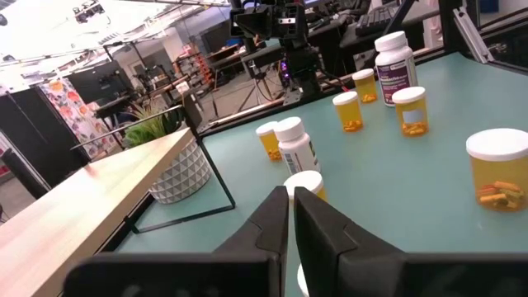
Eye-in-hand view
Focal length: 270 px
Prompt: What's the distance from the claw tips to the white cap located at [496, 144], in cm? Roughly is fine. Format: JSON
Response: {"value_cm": 23}

